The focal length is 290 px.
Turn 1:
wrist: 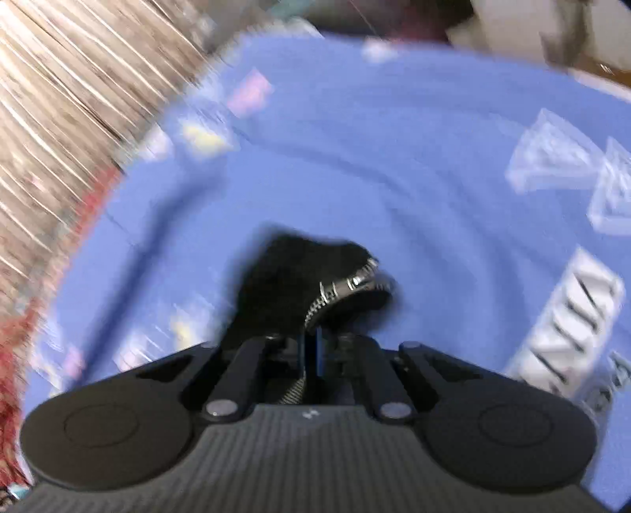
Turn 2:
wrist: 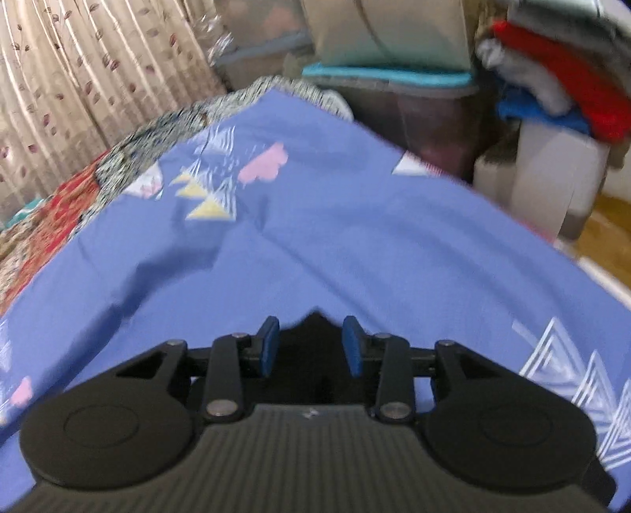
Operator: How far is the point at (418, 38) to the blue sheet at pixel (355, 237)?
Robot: The vector from the point at (418, 38) to the blue sheet at pixel (355, 237) has a length of 288 millimeters.
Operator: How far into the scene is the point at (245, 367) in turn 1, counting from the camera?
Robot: The camera sees the point at (245, 367) in turn 1 at a depth of 78 millimeters.
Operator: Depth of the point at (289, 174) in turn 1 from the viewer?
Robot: The range from the camera to the point at (289, 174) in turn 1 is 342 millimeters.
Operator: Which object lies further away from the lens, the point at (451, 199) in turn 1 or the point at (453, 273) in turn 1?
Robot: As for the point at (451, 199) in turn 1 and the point at (453, 273) in turn 1, the farther away is the point at (451, 199) in turn 1.
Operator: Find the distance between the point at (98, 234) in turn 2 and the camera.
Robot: Looking through the camera, the point at (98, 234) in turn 2 is about 423 millimeters away.
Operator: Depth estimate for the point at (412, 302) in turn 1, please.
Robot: Looking through the camera, the point at (412, 302) in turn 1 is about 164 millimeters away.
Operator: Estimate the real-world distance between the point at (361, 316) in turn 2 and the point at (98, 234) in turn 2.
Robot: Straight-line distance, the point at (361, 316) in turn 2 to the point at (98, 234) in turn 2: 454 millimeters.
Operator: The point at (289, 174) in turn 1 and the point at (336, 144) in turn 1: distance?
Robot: Going straight from the point at (289, 174) in turn 1 to the point at (336, 144) in turn 1 covers 69 millimeters.
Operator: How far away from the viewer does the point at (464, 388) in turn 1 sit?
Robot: The camera sees the point at (464, 388) in turn 1 at a depth of 60 millimeters.
